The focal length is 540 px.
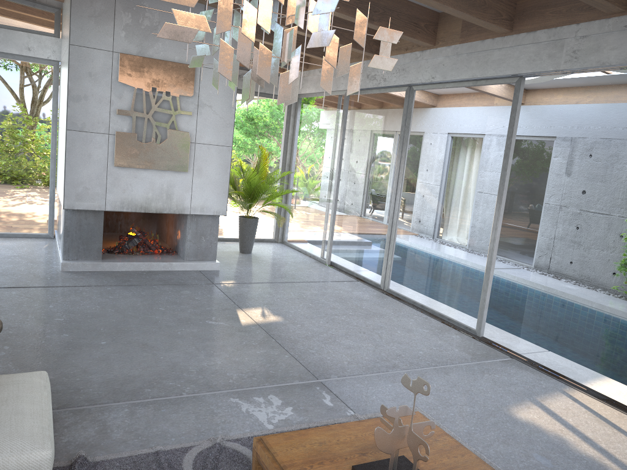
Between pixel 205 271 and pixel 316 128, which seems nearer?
pixel 205 271

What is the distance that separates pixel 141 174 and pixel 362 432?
500cm

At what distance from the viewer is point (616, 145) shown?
885 centimetres

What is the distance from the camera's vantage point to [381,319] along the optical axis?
20.1 ft

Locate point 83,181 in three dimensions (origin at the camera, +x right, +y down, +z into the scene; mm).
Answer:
(-2780, -648, 6566)

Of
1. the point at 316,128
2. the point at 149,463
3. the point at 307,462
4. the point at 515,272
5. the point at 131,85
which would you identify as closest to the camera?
the point at 307,462

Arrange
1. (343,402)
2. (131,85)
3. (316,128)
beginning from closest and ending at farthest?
(343,402)
(131,85)
(316,128)

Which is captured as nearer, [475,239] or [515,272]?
[475,239]

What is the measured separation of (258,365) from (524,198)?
7.83 metres

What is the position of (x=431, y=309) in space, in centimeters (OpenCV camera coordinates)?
(142, 90, 655)

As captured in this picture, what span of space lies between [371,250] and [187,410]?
4.54 meters

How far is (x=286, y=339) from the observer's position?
515cm

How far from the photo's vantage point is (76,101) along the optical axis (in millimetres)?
6368

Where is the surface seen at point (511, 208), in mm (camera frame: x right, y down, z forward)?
(3958, -532, 10850)

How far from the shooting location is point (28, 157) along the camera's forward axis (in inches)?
321

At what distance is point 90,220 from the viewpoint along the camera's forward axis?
268 inches

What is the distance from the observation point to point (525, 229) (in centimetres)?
1054

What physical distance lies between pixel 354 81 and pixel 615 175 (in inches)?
337

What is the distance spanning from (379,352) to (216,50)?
373cm

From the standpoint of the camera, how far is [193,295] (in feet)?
20.5

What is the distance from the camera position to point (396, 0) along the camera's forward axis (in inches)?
237

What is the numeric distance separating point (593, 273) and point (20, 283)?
28.1 ft

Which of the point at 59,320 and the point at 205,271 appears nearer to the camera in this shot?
the point at 59,320
